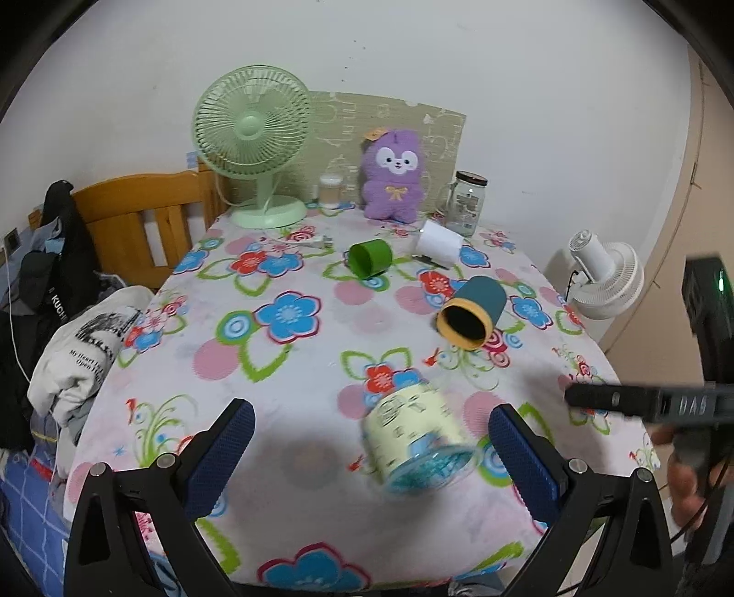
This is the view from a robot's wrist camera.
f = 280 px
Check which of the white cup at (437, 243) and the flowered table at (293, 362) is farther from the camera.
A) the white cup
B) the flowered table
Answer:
A)
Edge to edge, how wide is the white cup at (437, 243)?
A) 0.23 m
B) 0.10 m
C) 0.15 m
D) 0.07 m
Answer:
D)
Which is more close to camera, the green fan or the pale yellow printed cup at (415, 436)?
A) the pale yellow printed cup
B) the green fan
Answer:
A)
